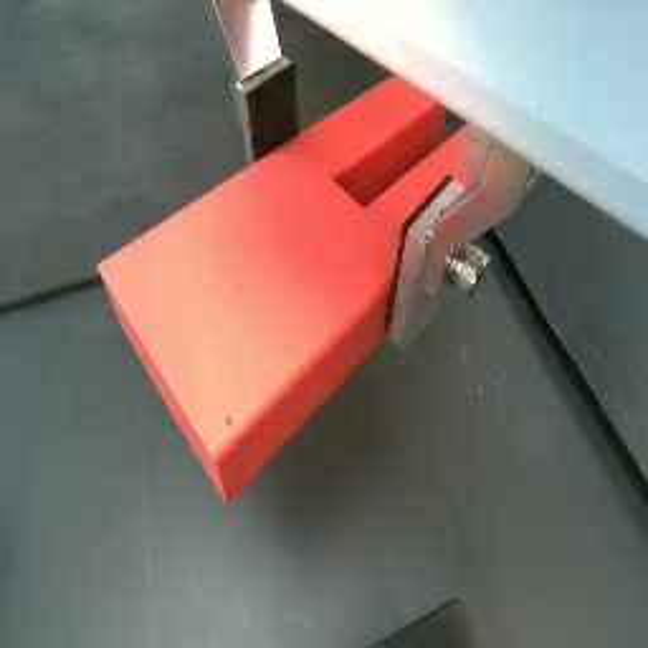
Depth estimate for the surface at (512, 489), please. The depth is 8.2 inches.
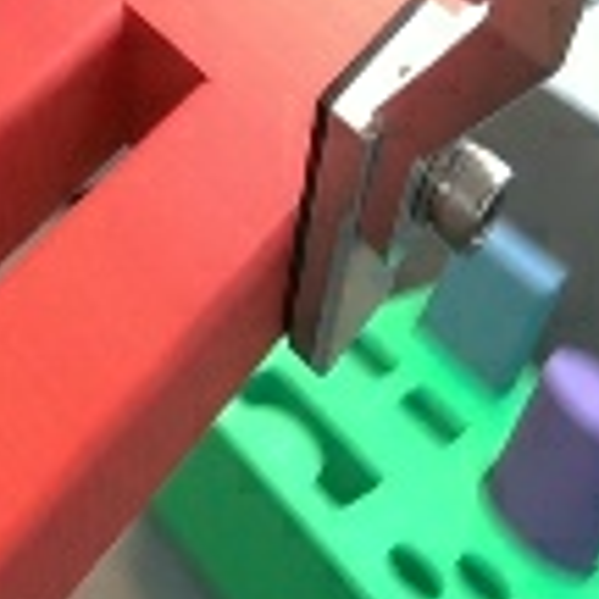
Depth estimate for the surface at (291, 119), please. The depth is 5.2 inches.
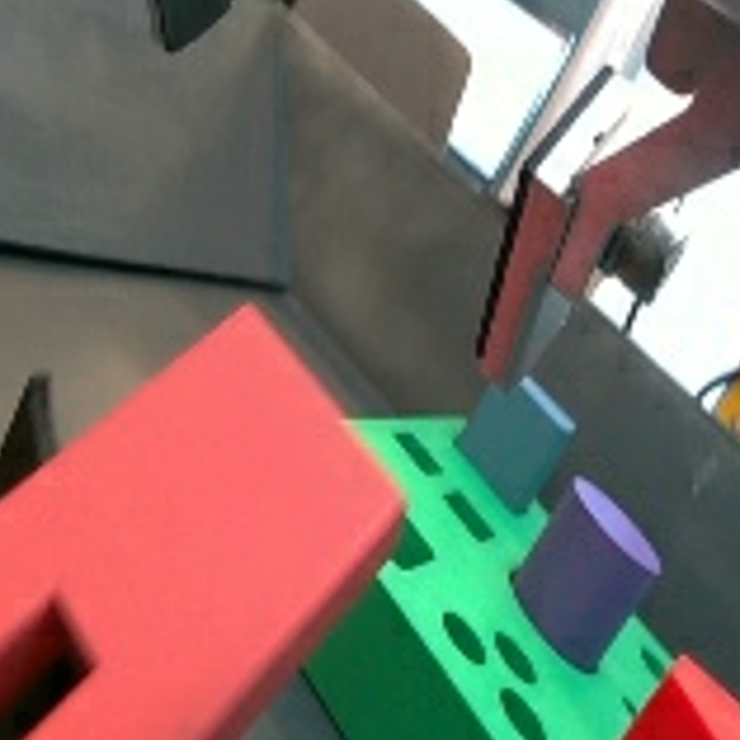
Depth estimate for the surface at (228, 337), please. The depth is 7.8 inches.
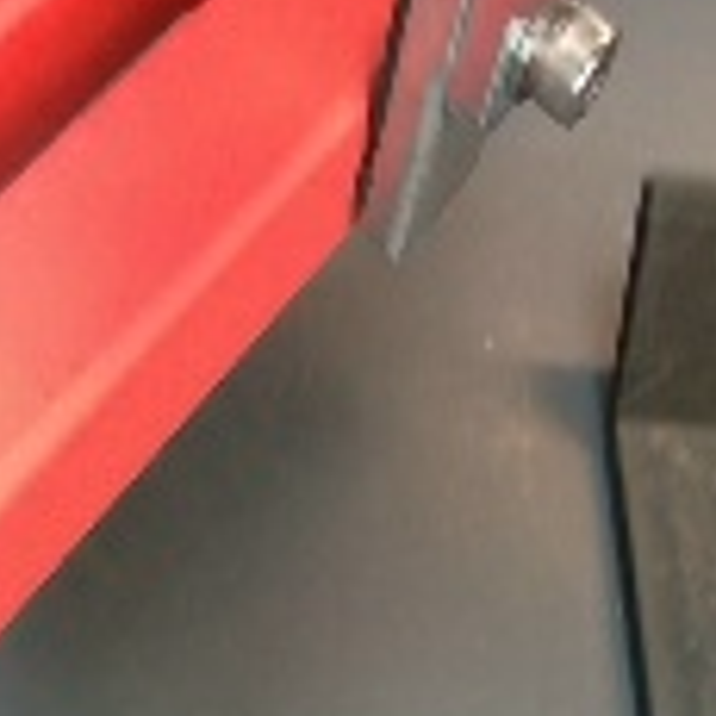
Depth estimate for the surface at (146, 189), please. The depth is 5.0 inches.
